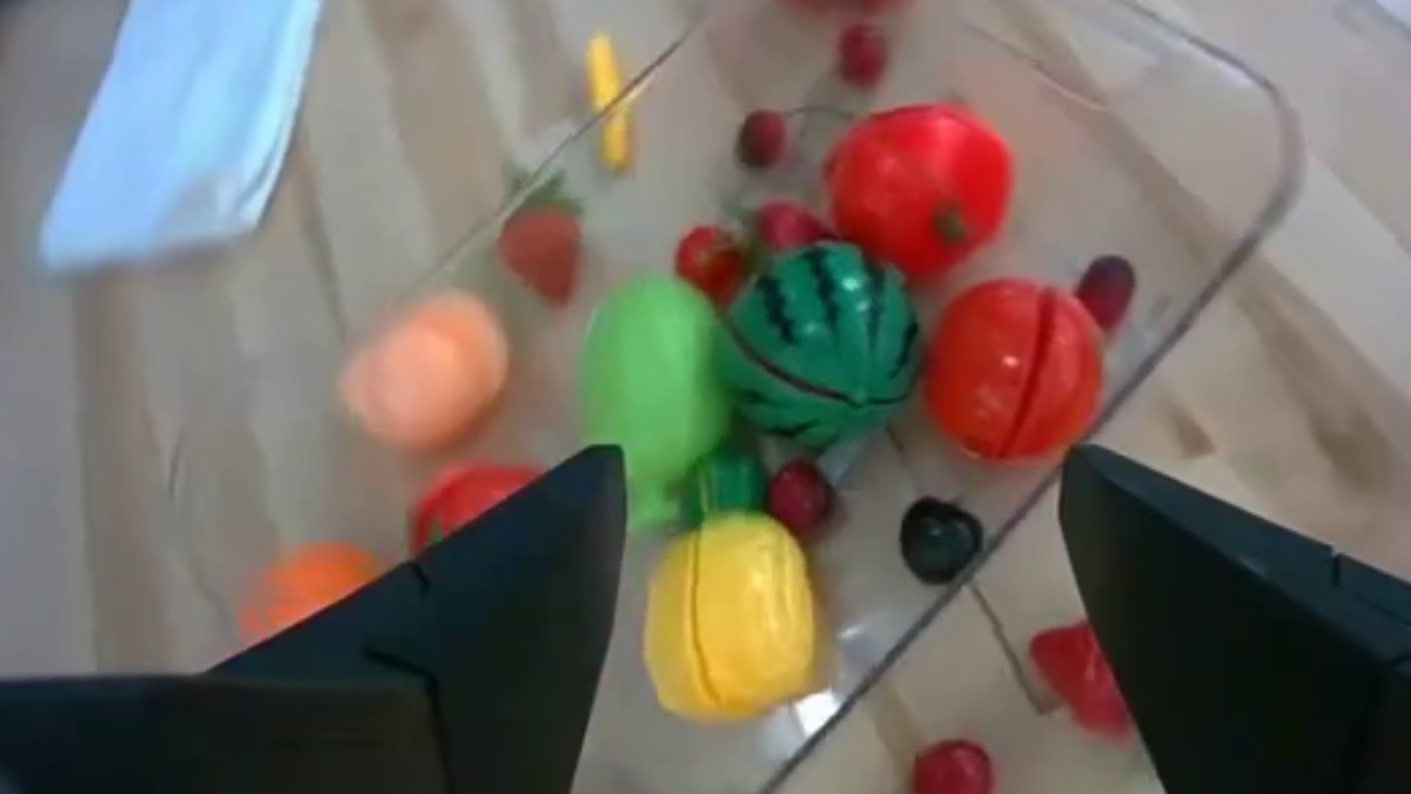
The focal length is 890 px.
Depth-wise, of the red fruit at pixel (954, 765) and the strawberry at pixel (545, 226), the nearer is the red fruit.
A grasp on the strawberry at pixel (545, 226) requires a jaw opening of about 1.2 inches.
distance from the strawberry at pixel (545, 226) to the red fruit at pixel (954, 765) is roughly 8.9 inches
